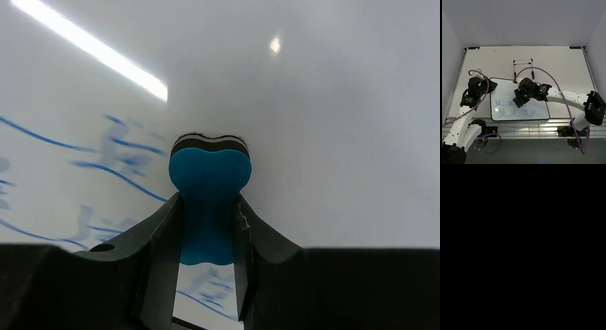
Measured point to point, the eraser at column 209, row 165 and the spot at pixel column 240, row 200 are 2 centimeters apart.
Between the spot at pixel column 194, row 165 and the spot at pixel column 89, row 164, the lens is nearest to the spot at pixel column 194, row 165.
From the viewpoint of this photo, the eraser at column 209, row 165 is 12 centimeters away.
The camera sees the spot at pixel column 14, row 114 at a depth of 13 centimeters.
The distance separating the spot at pixel column 236, row 182 and the spot at pixel column 194, row 165 is roughly 2 centimeters.
